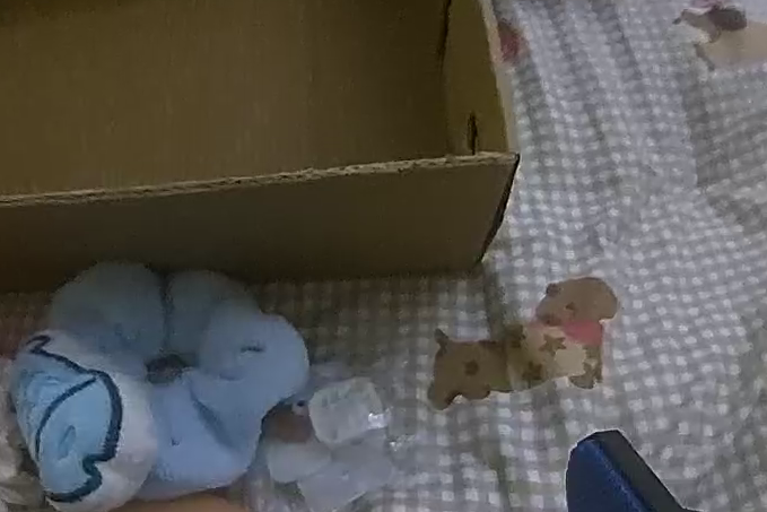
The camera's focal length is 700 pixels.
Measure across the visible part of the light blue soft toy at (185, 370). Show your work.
Physical size ~ 9.3 cm
Edges: (15, 408), (304, 344)
Size in pixels = sqrt((304 - 15)**2 + (408 - 344)**2) = 296 px
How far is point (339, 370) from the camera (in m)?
0.236
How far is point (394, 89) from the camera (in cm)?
29.1
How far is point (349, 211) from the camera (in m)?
0.199
